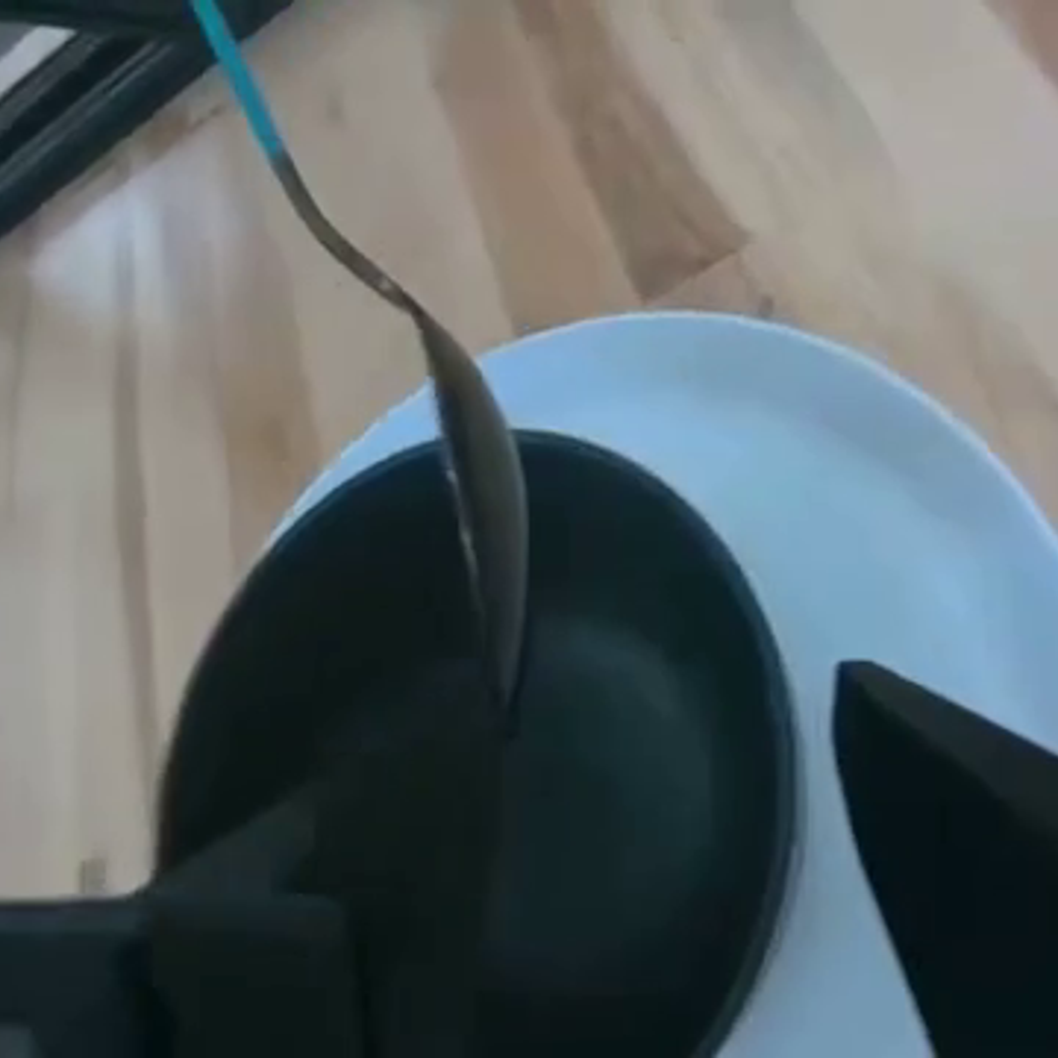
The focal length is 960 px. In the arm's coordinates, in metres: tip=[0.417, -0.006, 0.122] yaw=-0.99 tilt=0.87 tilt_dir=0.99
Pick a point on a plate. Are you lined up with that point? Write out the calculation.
Plate: at (900, 553)
Going straight down, the gripper lands at: (796, 779)
Gap right in the picture ≈ 0.014 m
Gap up in the picture ≈ 0.065 m
Picture right, in the arm's axes = (cos(yaw), sin(yaw)) = (cos(-0.99), sin(-0.99)) = (0.549, -0.836)
Picture up, in the arm's axes = (-sin(yaw), cos(yaw)) = (0.836, 0.549)
Move = gap right × picture right + gap up × picture up = 0.014 × (0.549, -0.836) + 0.065 × (0.836, 0.549) = (0.062, 0.024) m
Target = tip + move = (0.417, -0.006) + (0.062, 0.024) = (0.479, 0.018) m
Length of the move = √(0.062² + 0.024²) = 0.066 m
Lined up (within 0.02 m)? 0.066 ≥ 0.02, so no
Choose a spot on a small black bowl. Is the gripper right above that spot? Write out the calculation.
Small black bowl: at (650, 753)
Going straight down, the gripper lands at: (796, 779)
Gap right in the picture ≈ -0.050 m
Gap up in the picture ≈ 0.020 m
Picture right, in the arm's axes = (cos(yaw), sin(yaw)) = (cos(-0.99), sin(-0.99)) = (0.549, -0.836)
Picture up, in the arm's axes = (-sin(yaw), cos(yaw)) = (0.836, 0.549)
Move = gap right × picture right + gap up × picture up = -0.050 × (0.549, -0.836) + 0.020 × (0.836, 0.549) = (-0.011, 0.053) m
Target = tip + move = (0.417, -0.006) + (-0.011, 0.053) = (0.406, 0.047) m
Length of the move = √((-0.011)² + 0.053²) = 0.054 m
Lined up (within 0.02 m)? 0.054 ≥ 0.02, so no
